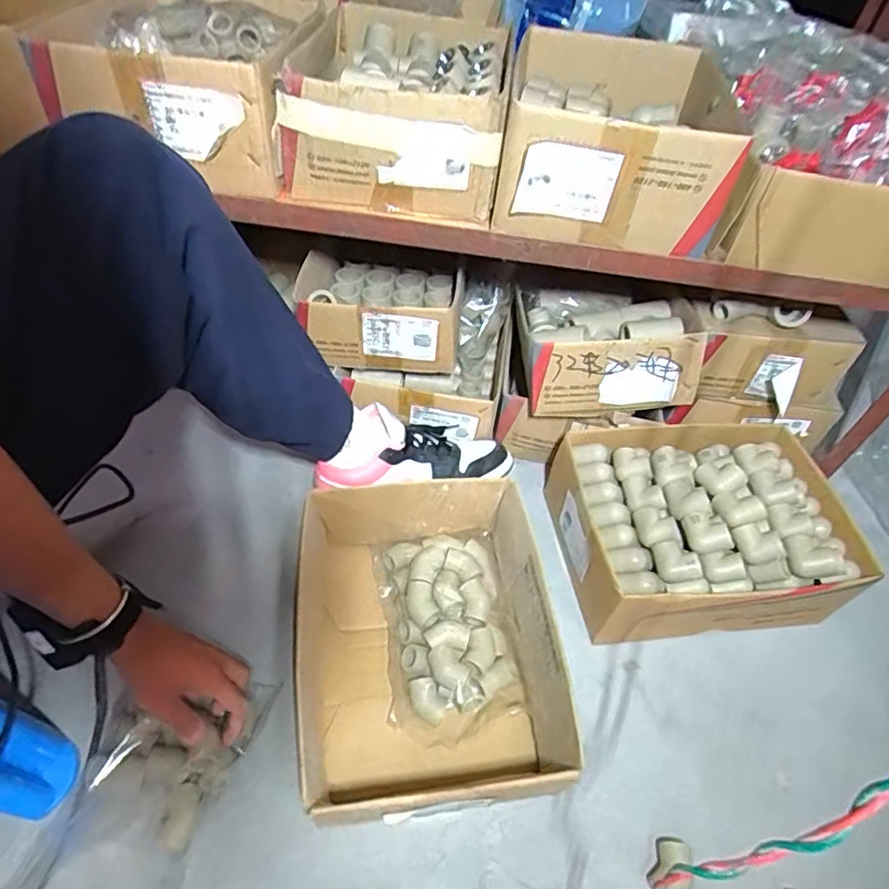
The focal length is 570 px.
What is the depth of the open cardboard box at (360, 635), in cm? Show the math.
Endpoints: (427, 483), (427, 811)
True size ~ 32.8 cm
Size in pixels = 811 - 483 = 328 px
Depth = focal length * true size / size in pixels = 570 * 32.8 / 328 = 57.0 cm
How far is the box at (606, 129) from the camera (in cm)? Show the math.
Endpoints: (505, 123), (747, 159)
True size ~ 28.0 cm
Size in pixels = sqrt((747 - 505)**2 + (159 - 123)**2) = 245 px
Depth = focal length * true size / size in pixels = 570 * 28.0 / 245 = 65.1 cm
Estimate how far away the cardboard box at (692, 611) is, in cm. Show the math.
Endpoints: (558, 543), (848, 513)
True size ~ 34.4 cm
Size in pixels = sqrt((848 - 558)**2 + (543 - 513)**2) = 292 px
Depth = focal length * true size / size in pixels = 570 * 34.4 / 292 = 67.2 cm
